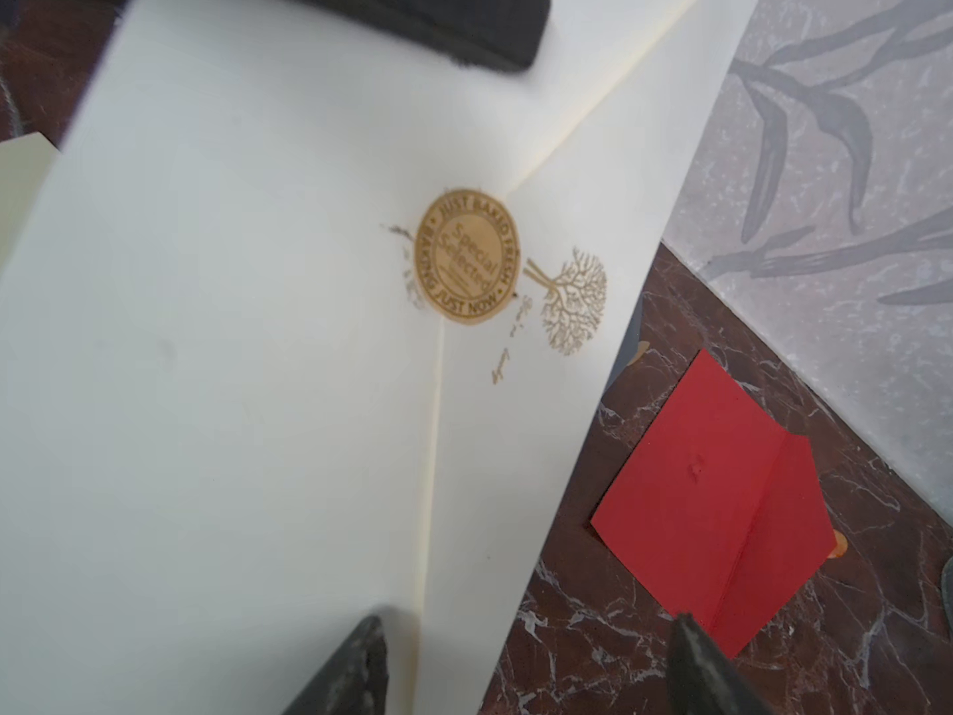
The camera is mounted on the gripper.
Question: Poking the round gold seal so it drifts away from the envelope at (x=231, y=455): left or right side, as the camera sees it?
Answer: left

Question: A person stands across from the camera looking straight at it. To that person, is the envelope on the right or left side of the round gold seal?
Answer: right

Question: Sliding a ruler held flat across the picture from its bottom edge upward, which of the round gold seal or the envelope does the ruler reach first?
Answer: the envelope

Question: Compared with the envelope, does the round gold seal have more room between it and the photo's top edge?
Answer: no

